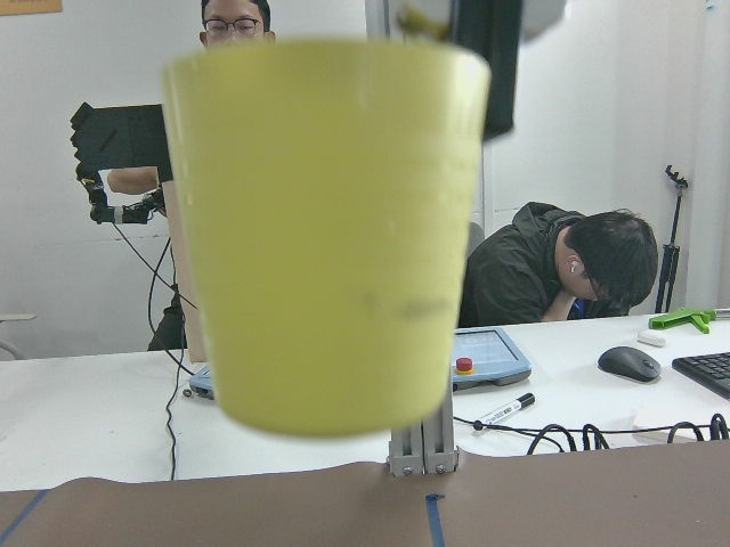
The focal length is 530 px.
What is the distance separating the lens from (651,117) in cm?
239.5

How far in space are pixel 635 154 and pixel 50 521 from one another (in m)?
2.592

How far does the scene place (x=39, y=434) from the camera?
89.3cm

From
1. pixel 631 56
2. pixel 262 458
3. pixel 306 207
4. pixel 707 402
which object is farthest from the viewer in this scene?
pixel 631 56

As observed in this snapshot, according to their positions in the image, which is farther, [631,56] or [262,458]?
[631,56]

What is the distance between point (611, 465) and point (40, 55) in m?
2.574

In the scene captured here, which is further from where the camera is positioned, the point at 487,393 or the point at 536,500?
the point at 487,393

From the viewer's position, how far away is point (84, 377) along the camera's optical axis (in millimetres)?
1124

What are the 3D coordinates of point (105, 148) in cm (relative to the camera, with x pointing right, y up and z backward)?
(-52.1, 25.7, -106.3)

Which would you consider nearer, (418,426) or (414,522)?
(414,522)

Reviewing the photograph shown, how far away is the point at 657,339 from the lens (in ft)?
3.533

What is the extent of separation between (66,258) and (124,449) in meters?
1.880

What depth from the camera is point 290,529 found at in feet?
1.561

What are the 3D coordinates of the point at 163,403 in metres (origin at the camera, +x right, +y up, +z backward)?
(-0.371, -0.235, -0.975)

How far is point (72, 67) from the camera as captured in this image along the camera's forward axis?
7.298ft

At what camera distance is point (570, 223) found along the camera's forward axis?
141.9cm

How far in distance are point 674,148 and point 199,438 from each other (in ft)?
8.016

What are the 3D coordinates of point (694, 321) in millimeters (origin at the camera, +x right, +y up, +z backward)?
(729, -101, -1175)

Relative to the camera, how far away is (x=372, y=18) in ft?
1.472

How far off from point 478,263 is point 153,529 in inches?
44.94

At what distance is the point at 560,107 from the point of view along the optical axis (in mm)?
2372

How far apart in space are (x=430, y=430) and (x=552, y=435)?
1.081ft

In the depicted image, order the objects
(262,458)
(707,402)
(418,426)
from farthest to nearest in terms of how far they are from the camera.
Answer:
(707,402), (262,458), (418,426)
